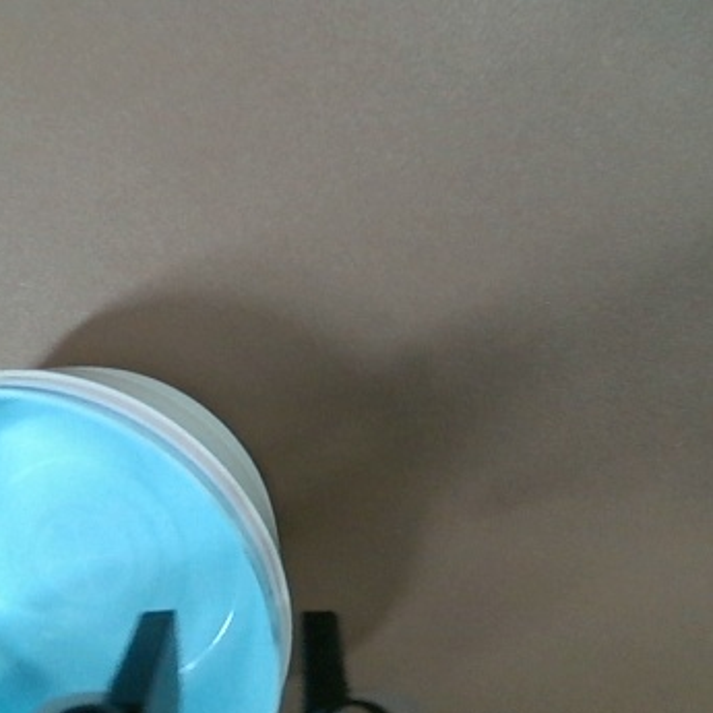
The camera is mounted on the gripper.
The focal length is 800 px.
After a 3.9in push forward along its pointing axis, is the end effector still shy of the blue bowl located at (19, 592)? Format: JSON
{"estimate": false}
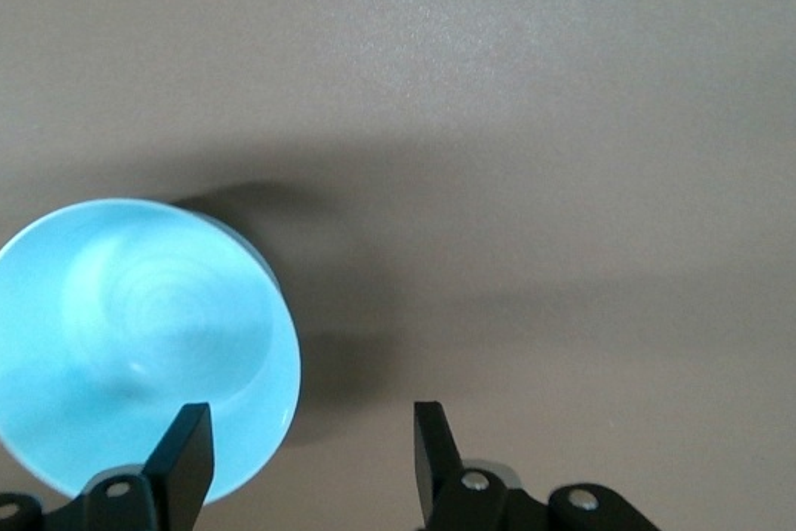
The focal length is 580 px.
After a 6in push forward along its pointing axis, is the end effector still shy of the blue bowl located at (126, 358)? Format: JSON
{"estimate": false}
